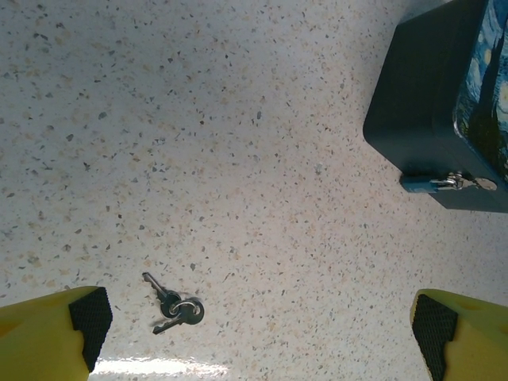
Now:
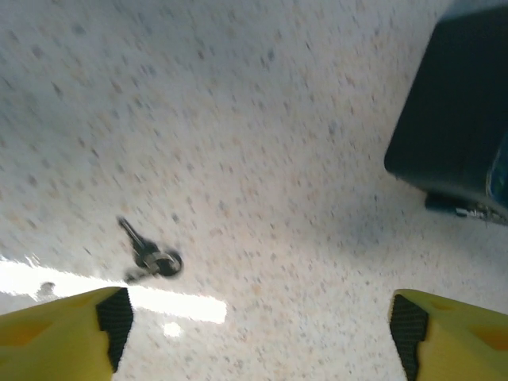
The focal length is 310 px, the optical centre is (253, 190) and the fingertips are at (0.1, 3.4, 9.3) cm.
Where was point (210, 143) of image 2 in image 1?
[217, 195]
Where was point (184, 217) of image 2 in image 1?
[200, 265]
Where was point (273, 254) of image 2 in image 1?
[283, 290]
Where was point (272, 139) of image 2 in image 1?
[269, 185]
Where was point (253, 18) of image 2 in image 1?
[241, 88]
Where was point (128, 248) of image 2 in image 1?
[153, 299]
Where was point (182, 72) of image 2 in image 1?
[188, 139]
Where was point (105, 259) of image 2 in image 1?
[133, 313]
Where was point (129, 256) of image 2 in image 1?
[155, 307]
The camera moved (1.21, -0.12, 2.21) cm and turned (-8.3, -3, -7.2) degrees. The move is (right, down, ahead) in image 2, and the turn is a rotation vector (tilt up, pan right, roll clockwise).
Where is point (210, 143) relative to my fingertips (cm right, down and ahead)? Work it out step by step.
Same point in image 1: (217, 195)
Lens distortion: small
With the camera's turn undone = (217, 195) rotated by (8.3, 3, 7.2) degrees = (236, 146)
Parallax in x = 236 − 210 = 26 px
Pixels from centre = 236 − 253 = -17 px
Depth = (focal length × move right − pixels from centre × move ahead) ÷ parallax = (310 × 1.21 − (-17) × 2.21) ÷ 26 = (375.1 − (-37.57)) ÷ 26 = 412.67 ÷ 26 = 15.9 cm
Right of the camera = (x − centre x) × depth ÷ focal length = (210 − 253) × 15.9 ÷ 310 = -2.2 cm
Down from the camera = (y − centre y) × depth ÷ focal length = (143 − 190) × 15.9 ÷ 310 = -2.4 cm
Offset = (right, down, depth) − fingertips = (-2.2, -2.4, 15.9) − (0.1, 3.4, 9.3) = (-2.3, -5.8, 6.6) cm
Would closing now pinch that exact spot? no
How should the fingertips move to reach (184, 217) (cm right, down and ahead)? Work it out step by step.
Same point in image 1: (200, 265)
Lens distortion: small
With the camera's turn undone = (200, 265) rotated by (8.3, 3, 7.2) degrees = (212, 213)
Parallax in x = 212 − 184 = 28 px
Pixels from centre = 212 − 253 = -41 px
Depth = (focal length × move right − pixels from centre × move ahead) ÷ parallax = (310 × 1.21 − (-41) × 2.21) ÷ 28 = (375.1 − (-90.61)) ÷ 28 = 465.71 ÷ 28 = 16.6 cm
Right of the camera = (x − centre x) × depth ÷ focal length = (184 − 253) × 16.6 ÷ 310 = -3.7 cm
Down from the camera = (y − centre y) × depth ÷ focal length = (217 − 190) × 16.6 ÷ 310 = 1.4 cm
Offset = (right, down, depth) − fingertips = (-3.7, 1.4, 16.6) − (0.1, 3.4, 9.3) = (-3.8, -2.0, 7.3) cm
Would closing now pinch that exact spot? no
